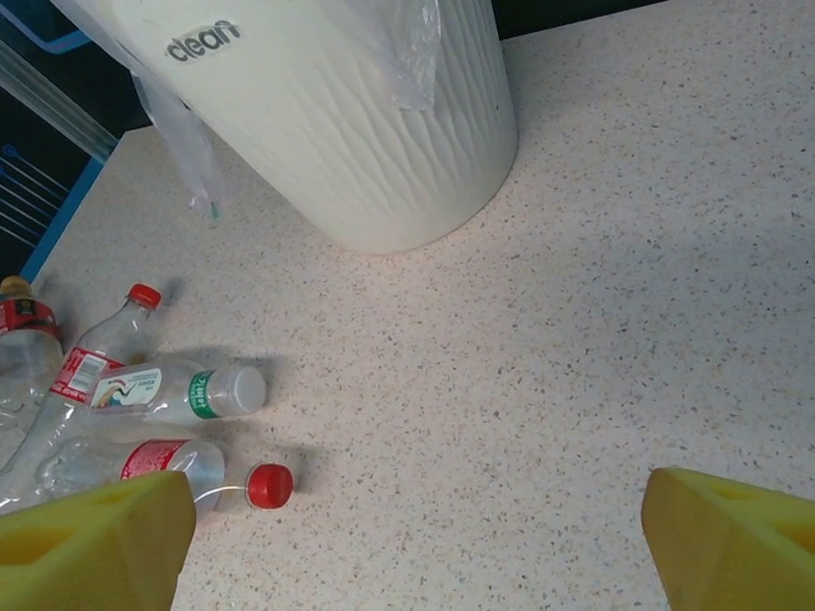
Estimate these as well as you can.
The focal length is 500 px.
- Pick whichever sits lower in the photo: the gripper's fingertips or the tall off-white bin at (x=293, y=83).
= the gripper's fingertips
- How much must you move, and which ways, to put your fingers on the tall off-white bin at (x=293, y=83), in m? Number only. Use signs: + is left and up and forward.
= (+0.069, +0.063, +0.244)
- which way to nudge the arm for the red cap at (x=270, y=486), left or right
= left
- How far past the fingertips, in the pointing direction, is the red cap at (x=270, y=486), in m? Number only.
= 0.183
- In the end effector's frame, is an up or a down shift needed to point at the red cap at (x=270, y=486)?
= down
